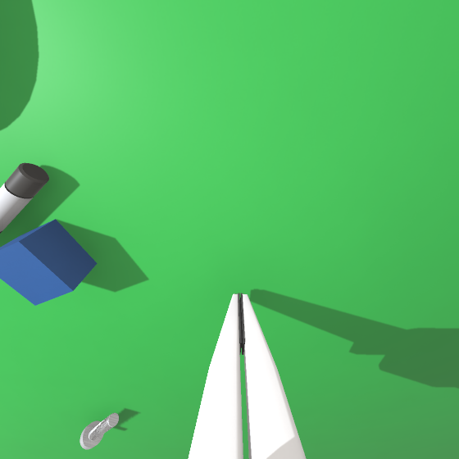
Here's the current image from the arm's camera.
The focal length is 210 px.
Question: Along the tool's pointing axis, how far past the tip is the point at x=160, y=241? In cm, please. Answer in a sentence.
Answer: The axial distance from the jaws to the point at x=160, y=241 is 0.7 cm.

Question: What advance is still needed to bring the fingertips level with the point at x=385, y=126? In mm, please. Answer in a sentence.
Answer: For the fingertips to be even with the point at x=385, y=126, the arm must advance 12 mm.

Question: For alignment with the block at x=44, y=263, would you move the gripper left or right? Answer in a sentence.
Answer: The block at x=44, y=263 lies to the gripper's left.

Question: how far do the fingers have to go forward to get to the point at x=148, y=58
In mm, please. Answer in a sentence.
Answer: The axial distance from the jaws to the point at x=148, y=58 is 9 mm.

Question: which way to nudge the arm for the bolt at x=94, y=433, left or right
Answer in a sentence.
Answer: To reach the bolt at x=94, y=433, the hand has to go left.

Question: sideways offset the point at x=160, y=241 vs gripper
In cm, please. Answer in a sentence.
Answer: The lateral shift required before the jaws line up with the point at x=160, y=241 is 5.1 cm left.

